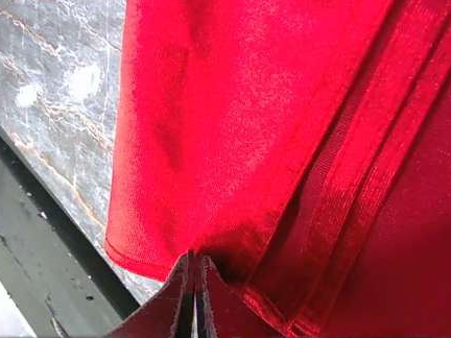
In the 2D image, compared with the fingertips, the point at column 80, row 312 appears lower.
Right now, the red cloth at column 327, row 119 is 7 centimeters from the gripper tips.
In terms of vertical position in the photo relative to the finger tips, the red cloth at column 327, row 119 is further up.
